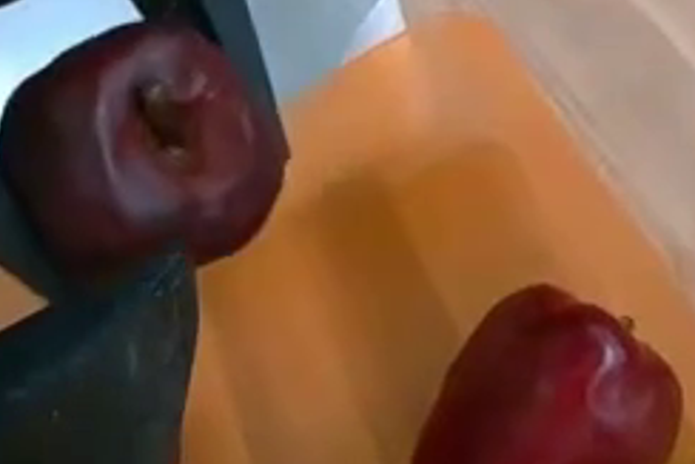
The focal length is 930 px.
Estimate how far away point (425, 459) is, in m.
0.269
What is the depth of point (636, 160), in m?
0.359
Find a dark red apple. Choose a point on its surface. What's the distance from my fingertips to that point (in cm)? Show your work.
Where the fingertips would meet: pixel (525, 286), depth ≈ 10.9 cm
Dark red apple: pixel (138, 143), depth ≈ 20.0 cm
Forward = object depth - fingertip depth = 20.0 - 10.9 = 9.1 cm
Right of the fingertips ≈ -7.5 cm
Down from the fingertips ≈ -1.5 cm
Distance = √(forward² + right² + down²) = √(9.1² + (-7.5)² + (-1.5)²) = 11.9 cm
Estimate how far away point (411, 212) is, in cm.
37.2
